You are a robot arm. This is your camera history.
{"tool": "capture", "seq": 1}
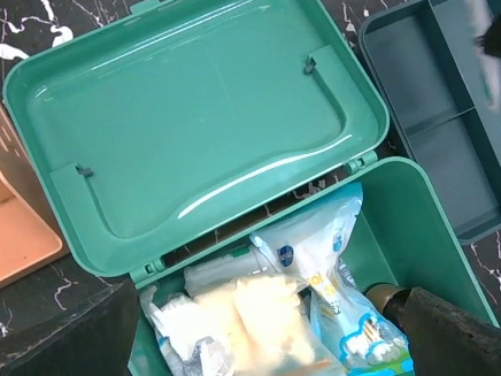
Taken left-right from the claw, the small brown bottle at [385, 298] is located 8.8 centimetres right.
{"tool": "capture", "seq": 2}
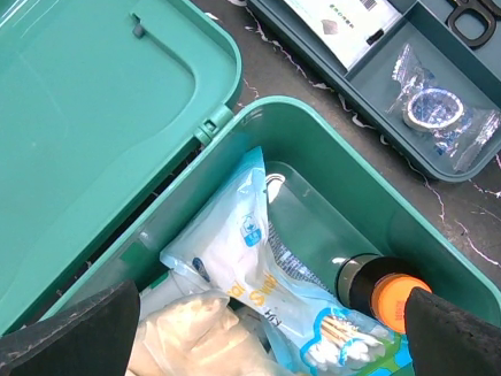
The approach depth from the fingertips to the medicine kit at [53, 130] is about 11.6 centimetres.
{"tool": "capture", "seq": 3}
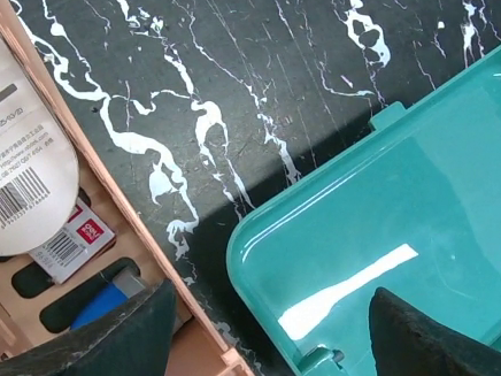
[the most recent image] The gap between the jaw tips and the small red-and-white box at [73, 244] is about 13.0 centimetres.
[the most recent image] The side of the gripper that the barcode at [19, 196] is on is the left.
